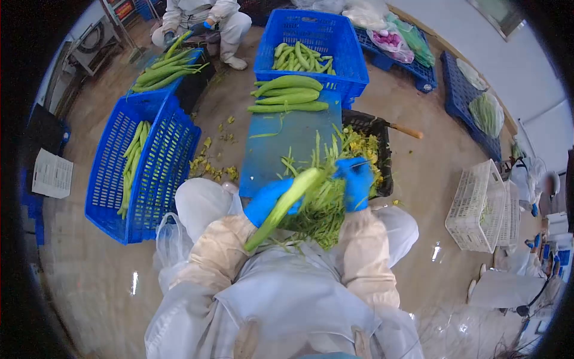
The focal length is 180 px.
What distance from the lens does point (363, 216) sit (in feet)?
1.269

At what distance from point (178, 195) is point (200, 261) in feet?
0.643

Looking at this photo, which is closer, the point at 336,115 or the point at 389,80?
the point at 336,115

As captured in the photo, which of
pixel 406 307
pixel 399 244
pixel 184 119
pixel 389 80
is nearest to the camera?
pixel 399 244

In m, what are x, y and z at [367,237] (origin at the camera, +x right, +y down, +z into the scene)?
(0.146, 0.102, 0.380)

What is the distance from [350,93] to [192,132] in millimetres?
856

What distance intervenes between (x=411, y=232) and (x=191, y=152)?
3.579 ft

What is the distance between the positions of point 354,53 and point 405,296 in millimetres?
1494

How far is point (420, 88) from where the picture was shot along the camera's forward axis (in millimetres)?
1058

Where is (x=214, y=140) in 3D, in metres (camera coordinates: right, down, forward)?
(-0.490, -0.288, 0.929)

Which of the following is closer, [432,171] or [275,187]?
[275,187]

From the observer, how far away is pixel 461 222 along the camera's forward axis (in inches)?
33.95

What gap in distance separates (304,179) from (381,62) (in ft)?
4.224

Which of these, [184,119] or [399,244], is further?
[184,119]

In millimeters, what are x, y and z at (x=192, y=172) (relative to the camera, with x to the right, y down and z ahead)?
(-600, -108, 887)

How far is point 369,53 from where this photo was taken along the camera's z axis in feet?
3.376

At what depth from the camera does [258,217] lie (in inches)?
15.38

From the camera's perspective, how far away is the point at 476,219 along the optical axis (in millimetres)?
758

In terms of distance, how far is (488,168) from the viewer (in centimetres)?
76.8

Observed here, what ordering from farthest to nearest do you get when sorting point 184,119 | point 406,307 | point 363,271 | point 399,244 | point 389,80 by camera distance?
point 389,80, point 406,307, point 184,119, point 399,244, point 363,271

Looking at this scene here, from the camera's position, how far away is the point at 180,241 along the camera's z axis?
655mm

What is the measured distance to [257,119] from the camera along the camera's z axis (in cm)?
61.1

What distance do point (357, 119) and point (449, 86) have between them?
1.332m
